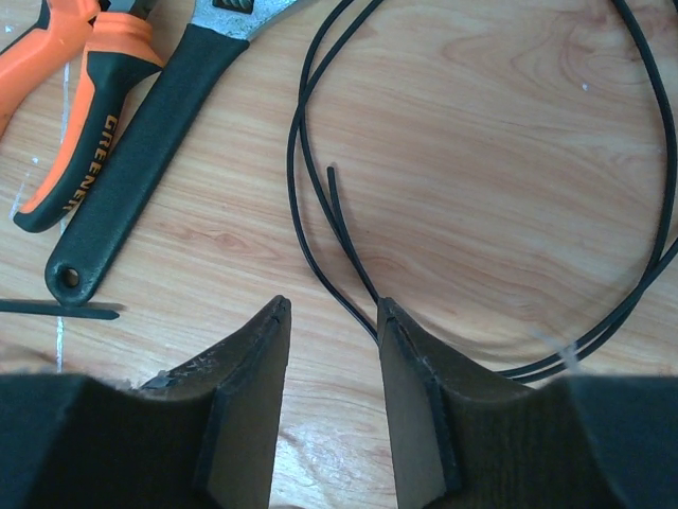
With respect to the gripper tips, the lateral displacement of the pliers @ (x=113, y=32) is 7.1 centimeters left.
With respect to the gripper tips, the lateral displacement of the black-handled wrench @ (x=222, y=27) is 3.5 centimeters left.
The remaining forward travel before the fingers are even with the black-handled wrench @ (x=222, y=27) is 7.6 centimeters.
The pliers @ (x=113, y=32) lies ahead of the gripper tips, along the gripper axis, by 6.8 centimeters.
